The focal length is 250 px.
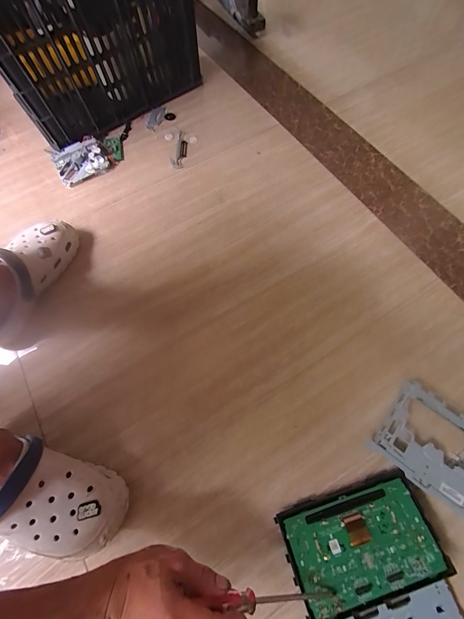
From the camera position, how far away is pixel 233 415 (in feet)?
1.385

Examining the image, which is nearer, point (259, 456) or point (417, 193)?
point (259, 456)

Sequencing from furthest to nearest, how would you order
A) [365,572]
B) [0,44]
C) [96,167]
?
[96,167]
[0,44]
[365,572]

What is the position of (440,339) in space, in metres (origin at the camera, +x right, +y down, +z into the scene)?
(0.392, 0.057, 0.464)

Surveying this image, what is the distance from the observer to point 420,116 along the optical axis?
65.1 centimetres

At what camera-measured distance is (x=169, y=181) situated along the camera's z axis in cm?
60.2

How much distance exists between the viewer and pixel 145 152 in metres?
0.638

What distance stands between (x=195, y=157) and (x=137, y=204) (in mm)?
196

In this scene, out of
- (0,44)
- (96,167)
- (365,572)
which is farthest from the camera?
(96,167)

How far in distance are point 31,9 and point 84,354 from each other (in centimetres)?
62.5

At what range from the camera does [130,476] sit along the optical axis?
1.294 ft

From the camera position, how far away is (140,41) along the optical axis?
56.0 centimetres

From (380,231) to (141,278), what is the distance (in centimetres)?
52.6

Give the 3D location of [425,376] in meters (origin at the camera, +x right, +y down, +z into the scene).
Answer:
(0.349, 0.121, 0.446)

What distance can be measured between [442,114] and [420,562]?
3.172ft

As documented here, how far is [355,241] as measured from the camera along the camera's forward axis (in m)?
0.533

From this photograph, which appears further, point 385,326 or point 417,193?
point 417,193

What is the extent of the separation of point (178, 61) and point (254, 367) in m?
0.779

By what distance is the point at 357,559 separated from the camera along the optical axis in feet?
1.097

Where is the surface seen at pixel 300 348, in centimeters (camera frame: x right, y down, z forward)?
(12.7, 7.2, 46.0)

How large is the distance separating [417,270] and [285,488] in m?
0.482

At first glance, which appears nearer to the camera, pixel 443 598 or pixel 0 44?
pixel 443 598

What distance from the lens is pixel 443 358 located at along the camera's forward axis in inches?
17.89
